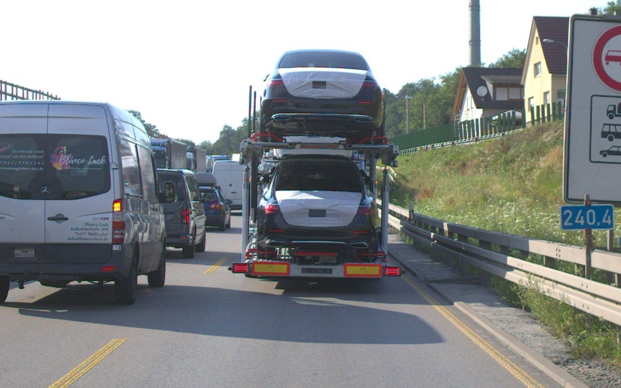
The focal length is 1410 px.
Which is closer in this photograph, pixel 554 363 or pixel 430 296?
pixel 554 363

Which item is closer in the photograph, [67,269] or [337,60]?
[67,269]

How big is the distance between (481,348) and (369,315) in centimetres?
387

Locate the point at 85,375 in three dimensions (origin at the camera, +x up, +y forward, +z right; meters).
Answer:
(-1.47, 11.53, -1.84)

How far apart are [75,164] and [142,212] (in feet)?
4.00

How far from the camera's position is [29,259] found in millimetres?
17286

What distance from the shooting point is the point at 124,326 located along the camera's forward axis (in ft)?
51.7

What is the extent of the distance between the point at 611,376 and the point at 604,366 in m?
0.68

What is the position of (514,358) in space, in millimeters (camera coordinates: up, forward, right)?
(-1508, 12962, 1876)

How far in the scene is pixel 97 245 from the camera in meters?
17.2

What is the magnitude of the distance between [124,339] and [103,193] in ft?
11.3

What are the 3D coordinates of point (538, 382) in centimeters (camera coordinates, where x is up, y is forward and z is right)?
(-151, 1133, 183)

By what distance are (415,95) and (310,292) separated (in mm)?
3411

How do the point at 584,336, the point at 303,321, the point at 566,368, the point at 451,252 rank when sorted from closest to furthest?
the point at 566,368, the point at 584,336, the point at 303,321, the point at 451,252

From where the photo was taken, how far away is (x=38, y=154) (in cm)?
1722

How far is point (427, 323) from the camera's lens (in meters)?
16.6

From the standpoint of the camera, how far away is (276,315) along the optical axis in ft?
57.2

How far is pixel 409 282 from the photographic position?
24272mm

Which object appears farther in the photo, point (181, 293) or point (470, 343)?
point (181, 293)

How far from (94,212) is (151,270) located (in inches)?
87.5

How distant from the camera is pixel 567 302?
14.6 metres

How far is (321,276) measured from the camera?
20845 millimetres

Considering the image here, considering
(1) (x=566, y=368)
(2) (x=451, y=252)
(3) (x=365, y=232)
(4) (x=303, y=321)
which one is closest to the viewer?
(1) (x=566, y=368)
